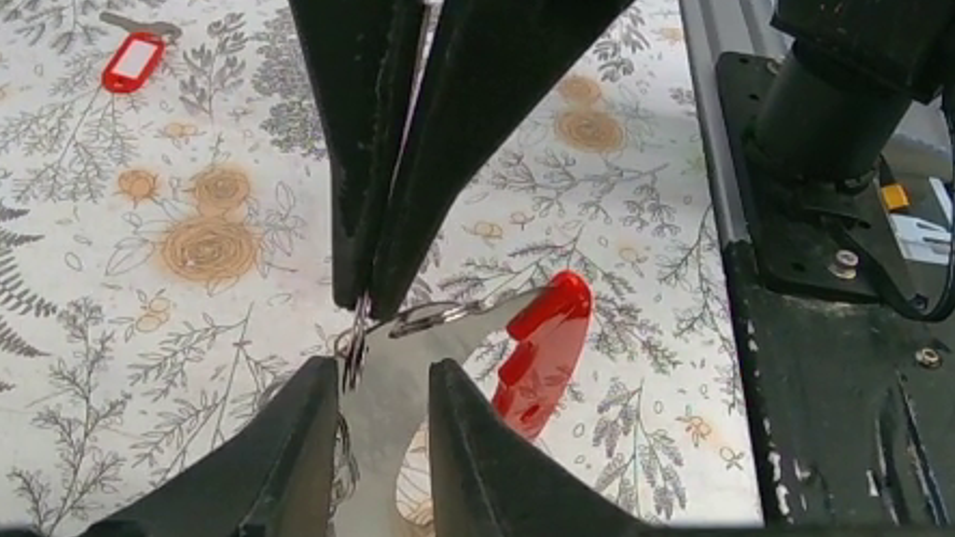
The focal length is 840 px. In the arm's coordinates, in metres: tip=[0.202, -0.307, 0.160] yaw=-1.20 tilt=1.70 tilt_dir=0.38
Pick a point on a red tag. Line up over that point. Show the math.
Red tag: at (139, 57)
Where the gripper would land: (378, 372)
Offset right in the picture ≈ -0.127 m
Offset up in the picture ≈ 0.322 m
Picture right, in the arm's axes = (cos(yaw), sin(yaw)) = (cos(-1.20), sin(-1.20)) = (0.362, -0.932)
Picture up, in the arm's axes = (-sin(yaw), cos(yaw)) = (0.932, 0.362)
Move = offset right × picture right + offset up × picture up = -0.127 × (0.362, -0.932) + 0.322 × (0.932, 0.362) = (0.254, 0.235) m
Target = tip + move = (0.202, -0.307) + (0.254, 0.235) = (0.456, -0.072) m
Distance to move = √(0.254² + 0.235²) = 0.346 m
Lined up already (within 0.02 m)? 0.346 ≥ 0.02, so no
